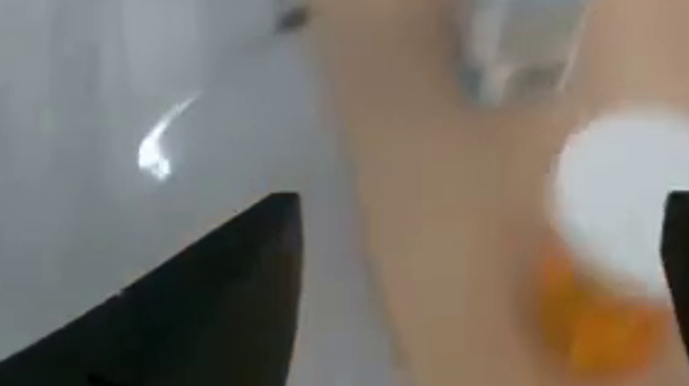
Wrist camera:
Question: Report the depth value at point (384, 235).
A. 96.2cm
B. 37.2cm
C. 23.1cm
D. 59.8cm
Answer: C.

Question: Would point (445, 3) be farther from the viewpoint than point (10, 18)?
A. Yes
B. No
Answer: B.

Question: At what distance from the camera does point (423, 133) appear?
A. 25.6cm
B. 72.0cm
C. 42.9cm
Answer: A.

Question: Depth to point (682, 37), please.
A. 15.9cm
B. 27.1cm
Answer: B.

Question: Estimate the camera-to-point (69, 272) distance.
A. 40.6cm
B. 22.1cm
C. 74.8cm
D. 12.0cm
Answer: A.

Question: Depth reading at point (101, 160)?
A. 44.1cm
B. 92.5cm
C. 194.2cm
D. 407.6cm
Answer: A.

